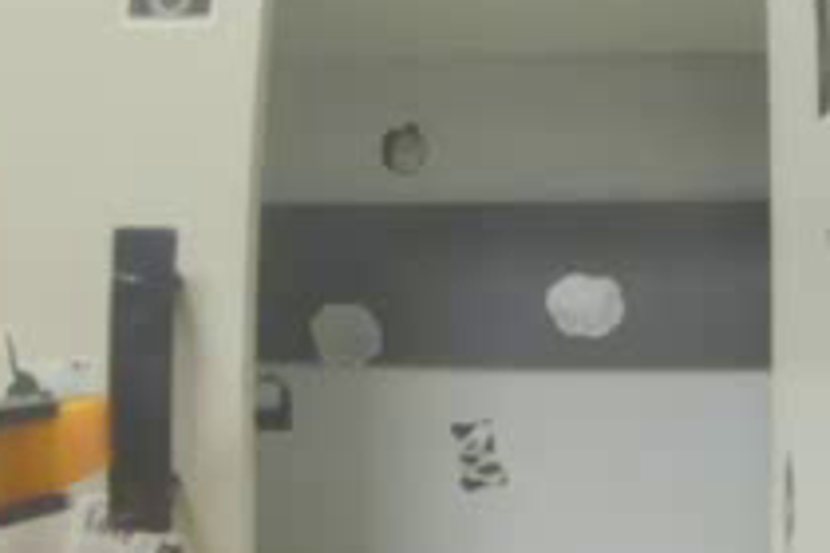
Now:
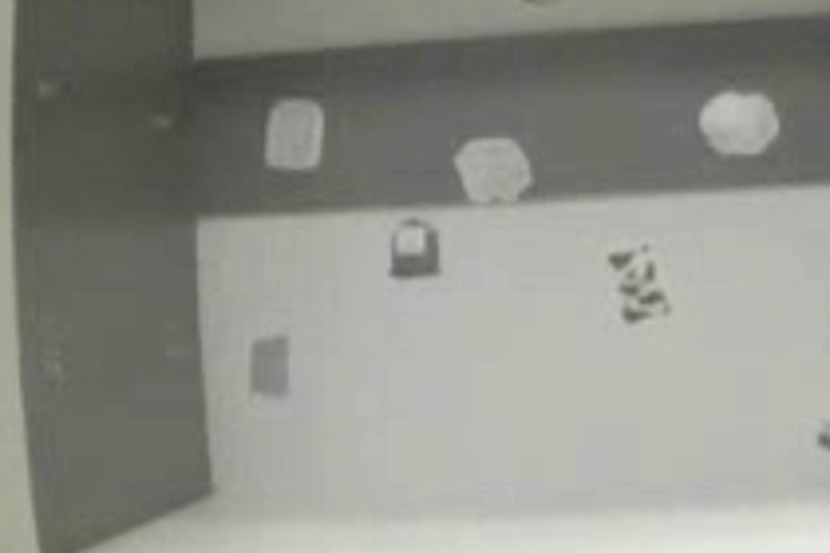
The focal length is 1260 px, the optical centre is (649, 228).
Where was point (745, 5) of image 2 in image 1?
[599, 187]
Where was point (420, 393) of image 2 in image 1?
[266, 549]
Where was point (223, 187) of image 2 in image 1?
hidden
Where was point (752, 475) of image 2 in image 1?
out of view
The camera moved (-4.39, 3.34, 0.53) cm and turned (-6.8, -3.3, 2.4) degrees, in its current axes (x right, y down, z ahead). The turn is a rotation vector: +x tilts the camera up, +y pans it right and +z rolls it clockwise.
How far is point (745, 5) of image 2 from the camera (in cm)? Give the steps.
Same point in image 1: (599, 187)
Lens distortion: too large to triangulate
Estimated depth ≈ 75.7 cm
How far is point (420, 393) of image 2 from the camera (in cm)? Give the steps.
Same point in image 1: (266, 549)
Lens distortion: too large to triangulate
Estimated depth ≈ 77.4 cm
